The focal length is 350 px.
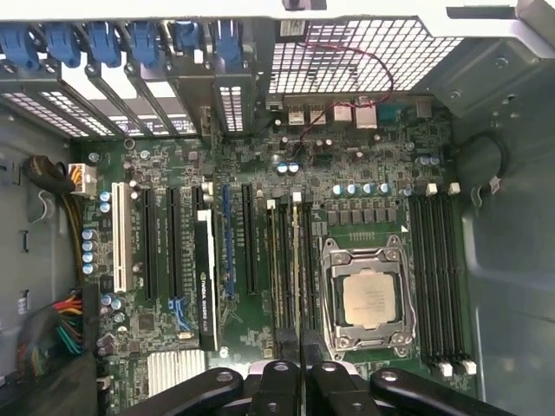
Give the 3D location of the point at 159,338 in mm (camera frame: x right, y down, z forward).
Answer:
(-94, 101, 276)

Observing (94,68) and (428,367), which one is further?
(428,367)

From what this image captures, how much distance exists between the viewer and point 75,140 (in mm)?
277

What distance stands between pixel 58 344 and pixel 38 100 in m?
0.161

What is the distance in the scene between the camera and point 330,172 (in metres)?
0.297

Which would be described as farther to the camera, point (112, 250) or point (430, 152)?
point (430, 152)

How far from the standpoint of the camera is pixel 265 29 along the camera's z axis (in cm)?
17.6

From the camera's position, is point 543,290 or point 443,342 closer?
point 543,290

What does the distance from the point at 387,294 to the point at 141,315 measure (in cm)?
20.1

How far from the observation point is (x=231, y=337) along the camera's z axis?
11.02 inches

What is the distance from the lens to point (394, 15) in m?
0.150

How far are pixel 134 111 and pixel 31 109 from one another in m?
0.060

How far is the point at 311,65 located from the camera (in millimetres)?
218

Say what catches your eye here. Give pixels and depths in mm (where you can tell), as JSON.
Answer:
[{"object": "black expansion card", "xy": [205, 277], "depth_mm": 214}, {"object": "CPU socket", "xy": [368, 299], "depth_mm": 283}, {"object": "ram", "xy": [297, 276]}]

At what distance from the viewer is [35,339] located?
0.205 m

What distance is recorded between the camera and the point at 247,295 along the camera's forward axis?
0.283 m

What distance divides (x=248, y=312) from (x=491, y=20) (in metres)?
0.248

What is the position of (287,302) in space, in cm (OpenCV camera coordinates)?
(0.9, 7.3, 28.3)
